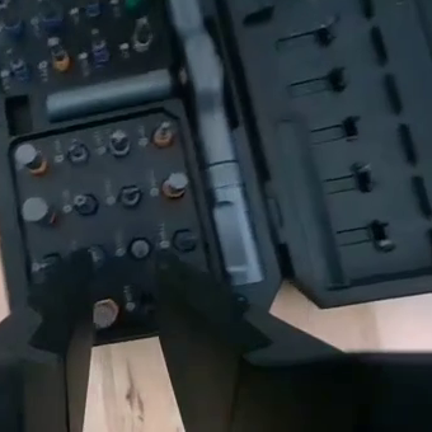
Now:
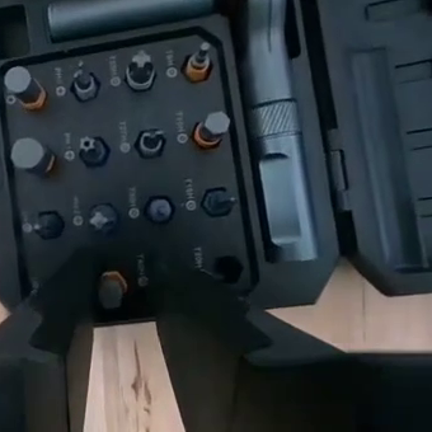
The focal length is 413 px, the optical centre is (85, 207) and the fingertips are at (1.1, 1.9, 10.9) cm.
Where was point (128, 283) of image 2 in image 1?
[119, 308]
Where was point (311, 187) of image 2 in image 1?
[255, 226]
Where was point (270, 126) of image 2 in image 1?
[219, 180]
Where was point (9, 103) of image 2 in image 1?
[18, 169]
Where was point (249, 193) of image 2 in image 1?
[208, 233]
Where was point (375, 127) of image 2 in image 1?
[301, 179]
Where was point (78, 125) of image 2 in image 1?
[73, 184]
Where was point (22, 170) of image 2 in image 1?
[30, 222]
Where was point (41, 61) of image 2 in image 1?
[43, 136]
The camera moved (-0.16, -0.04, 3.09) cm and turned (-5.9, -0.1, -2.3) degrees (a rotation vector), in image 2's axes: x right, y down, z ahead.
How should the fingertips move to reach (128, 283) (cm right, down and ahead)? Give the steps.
Same point in image 1: (119, 308)
Lens distortion: small
Without the rotation = (119, 308) rotated by (5.9, 0.1, 2.3) degrees = (116, 265)
Shift in y = 265 - 283 = -18 px
Pixels from centre = 265 - 207 = 58 px
Depth = (focal length · move down - pixels from centre · move ahead) / shift = (413 · (-0.04) - 58 · 3.09) / (-18) = (-16.52 - 179.22) / (-18) = -195.74 / (-18) = 10.9 cm
Right of the camera = (x - centre x) · depth / focal length = (128 - 85) · 10.9 / 413 = 1.1 cm
Down from the camera = (y - centre y) · depth / focal length = (283 - 207) · 10.9 / 413 = 2.0 cm
From the fingertips = (right, down, depth) - fingertips = (1.1, 2.0, 10.9) - (1.1, 1.9, 10.9) = (0.0, 0.1, 0.0) cm
Would closing now pinch that exact spot? yes
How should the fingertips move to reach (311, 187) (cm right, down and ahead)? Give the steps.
Same point in image 1: (255, 226)
Lens distortion: small
Without the rotation = (255, 226) rotated by (5.9, 0.1, 2.3) degrees = (256, 190)
Shift in x = 256 - 311 = -55 px
Pixels from centre = 256 - 85 = 171 px
Depth = (focal length · move right - pixels from centre · move ahead) / shift = (413 · (-0.16) - 171 · 3.09) / (-55) = (-66.08 - 528.39) / (-55) = -594.47 / (-55) = 10.8 cm
Right of the camera = (x - centre x) · depth / focal length = (311 - 85) · 10.8 / 413 = 5.9 cm
Down from the camera = (y - centre y) · depth / focal length = (187 - 207) · 10.8 / 413 = -0.5 cm
From the fingertips = (right, down, depth) - fingertips = (5.9, -0.5, 10.8) - (1.1, 1.9, 10.9) = (4.8, -2.4, -0.1) cm
Would closing now pinch that exact spot? no
